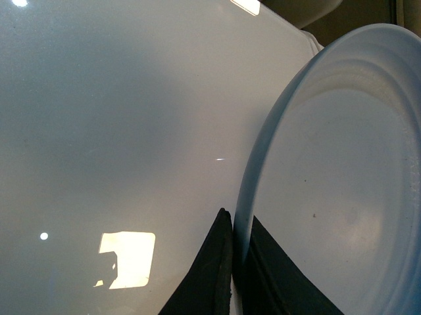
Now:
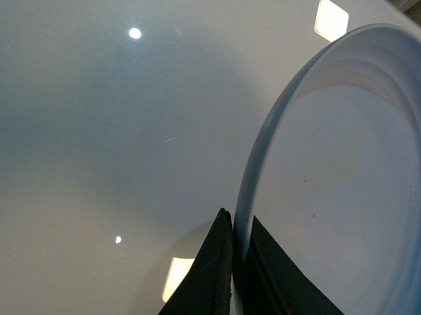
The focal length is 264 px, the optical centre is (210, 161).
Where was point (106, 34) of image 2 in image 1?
out of view
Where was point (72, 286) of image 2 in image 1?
out of view
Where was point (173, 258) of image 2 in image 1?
out of view
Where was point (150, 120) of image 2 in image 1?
out of view
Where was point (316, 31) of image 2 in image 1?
out of view
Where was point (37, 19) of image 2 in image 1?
out of view
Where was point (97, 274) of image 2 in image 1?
out of view
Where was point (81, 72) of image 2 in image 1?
out of view
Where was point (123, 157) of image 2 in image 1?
out of view
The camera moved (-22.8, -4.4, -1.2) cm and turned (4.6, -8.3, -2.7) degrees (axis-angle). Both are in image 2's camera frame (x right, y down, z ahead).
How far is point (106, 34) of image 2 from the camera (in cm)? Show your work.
Same point in image 1: out of view, so can't triangulate
Estimated depth ~ 25.6 cm
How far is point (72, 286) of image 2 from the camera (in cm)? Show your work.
Same point in image 1: out of view, so can't triangulate
Estimated depth ~ 21.2 cm
